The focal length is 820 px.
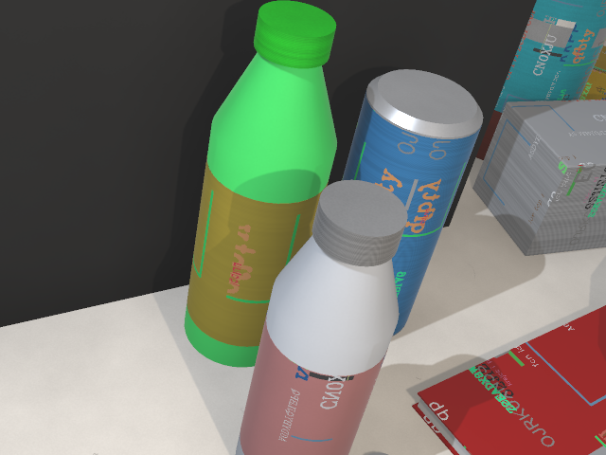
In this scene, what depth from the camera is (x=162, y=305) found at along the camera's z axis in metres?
0.420

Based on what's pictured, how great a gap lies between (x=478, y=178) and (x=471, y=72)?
0.126 m

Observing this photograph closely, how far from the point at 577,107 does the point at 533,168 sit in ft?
0.204

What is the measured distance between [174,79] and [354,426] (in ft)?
0.527

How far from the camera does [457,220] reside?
525 mm

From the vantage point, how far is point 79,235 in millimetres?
377

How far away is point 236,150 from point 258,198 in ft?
0.072

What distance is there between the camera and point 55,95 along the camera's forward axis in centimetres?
32.5

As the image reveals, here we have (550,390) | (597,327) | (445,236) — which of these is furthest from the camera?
(445,236)

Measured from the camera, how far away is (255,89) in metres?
0.319

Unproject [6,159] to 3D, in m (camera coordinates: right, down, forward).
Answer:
(-0.120, -0.027, 0.333)

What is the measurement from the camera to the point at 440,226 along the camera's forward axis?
0.388m

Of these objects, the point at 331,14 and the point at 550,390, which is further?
the point at 550,390

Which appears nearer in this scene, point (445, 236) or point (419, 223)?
point (419, 223)

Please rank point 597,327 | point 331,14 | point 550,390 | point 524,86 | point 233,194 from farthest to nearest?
point 524,86
point 597,327
point 550,390
point 331,14
point 233,194

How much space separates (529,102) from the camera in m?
0.517

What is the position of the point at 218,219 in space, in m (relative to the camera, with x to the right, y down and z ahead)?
(-0.036, -0.003, 0.349)

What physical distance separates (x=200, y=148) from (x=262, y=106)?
0.069 metres

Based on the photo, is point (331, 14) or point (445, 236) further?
point (445, 236)

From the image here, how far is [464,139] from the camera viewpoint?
13.81 inches

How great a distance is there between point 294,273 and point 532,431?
0.170 m

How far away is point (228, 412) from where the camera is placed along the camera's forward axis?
0.376 metres

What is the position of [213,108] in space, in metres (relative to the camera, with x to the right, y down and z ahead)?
(-0.040, -0.053, 0.367)
